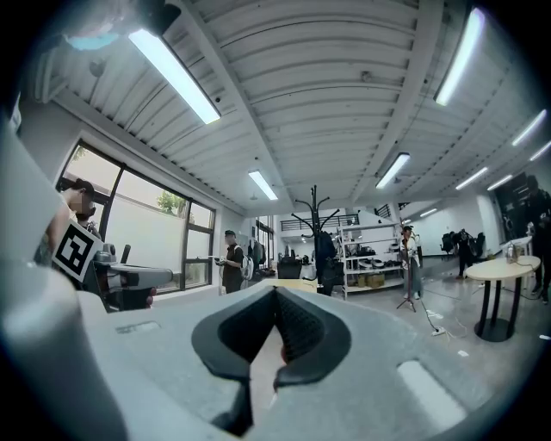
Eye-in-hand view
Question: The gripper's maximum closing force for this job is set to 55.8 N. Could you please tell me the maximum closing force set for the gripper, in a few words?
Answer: 55.8 N

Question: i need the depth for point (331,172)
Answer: 8.4 feet

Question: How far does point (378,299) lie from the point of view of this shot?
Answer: 7.4 feet

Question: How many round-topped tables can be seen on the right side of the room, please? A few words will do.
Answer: One round-topped table.

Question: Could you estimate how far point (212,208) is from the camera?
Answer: 11.6 feet

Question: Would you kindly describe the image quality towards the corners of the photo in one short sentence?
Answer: The corners fade to black, with strong fisheye distortion around the edges.

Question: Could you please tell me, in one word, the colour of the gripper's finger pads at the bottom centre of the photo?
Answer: Black

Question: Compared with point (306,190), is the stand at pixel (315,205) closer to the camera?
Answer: Yes

